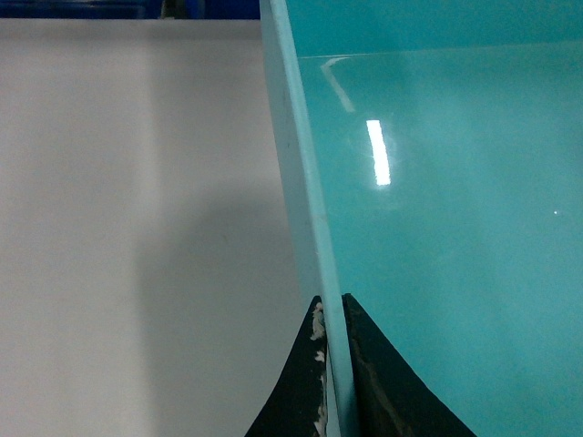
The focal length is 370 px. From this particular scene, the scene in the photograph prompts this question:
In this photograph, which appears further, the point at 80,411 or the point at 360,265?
the point at 80,411

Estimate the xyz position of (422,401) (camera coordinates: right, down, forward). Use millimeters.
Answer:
(21, 31, 65)

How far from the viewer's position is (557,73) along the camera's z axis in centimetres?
23.1

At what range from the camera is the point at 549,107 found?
226 millimetres

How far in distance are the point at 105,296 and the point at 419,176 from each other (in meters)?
0.234

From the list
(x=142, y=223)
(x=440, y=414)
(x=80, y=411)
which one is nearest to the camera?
(x=440, y=414)

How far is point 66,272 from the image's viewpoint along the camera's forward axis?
271 mm

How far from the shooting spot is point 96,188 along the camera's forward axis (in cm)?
30.2

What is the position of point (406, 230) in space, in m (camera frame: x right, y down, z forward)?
(0.055, 0.002, 0.191)

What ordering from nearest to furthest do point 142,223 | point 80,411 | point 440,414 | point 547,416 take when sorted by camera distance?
point 440,414 → point 547,416 → point 80,411 → point 142,223

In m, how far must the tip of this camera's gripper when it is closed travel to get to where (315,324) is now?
0.019

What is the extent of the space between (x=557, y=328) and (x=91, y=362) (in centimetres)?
28.1

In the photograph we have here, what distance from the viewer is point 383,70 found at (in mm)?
213

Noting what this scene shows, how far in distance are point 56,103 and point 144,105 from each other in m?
0.077

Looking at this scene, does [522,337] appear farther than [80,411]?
No

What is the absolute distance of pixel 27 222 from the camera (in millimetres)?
282

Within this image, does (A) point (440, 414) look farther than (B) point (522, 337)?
No

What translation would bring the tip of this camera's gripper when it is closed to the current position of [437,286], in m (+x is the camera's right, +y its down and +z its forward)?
(0.060, 0.007, 0.085)

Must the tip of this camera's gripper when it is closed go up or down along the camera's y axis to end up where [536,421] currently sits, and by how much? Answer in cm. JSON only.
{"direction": "down", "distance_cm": 6.9}

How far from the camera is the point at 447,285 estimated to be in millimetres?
186

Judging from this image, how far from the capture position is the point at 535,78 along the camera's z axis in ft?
0.751

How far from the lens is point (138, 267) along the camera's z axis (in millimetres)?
284

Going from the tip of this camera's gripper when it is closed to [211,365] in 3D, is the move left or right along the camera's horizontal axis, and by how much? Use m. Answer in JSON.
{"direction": "left", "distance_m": 0.070}

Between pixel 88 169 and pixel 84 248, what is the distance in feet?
0.236

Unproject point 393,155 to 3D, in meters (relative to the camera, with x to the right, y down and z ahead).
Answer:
(0.051, -0.040, 0.203)

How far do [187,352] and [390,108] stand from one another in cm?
20.5

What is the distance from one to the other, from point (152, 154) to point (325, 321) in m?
0.293
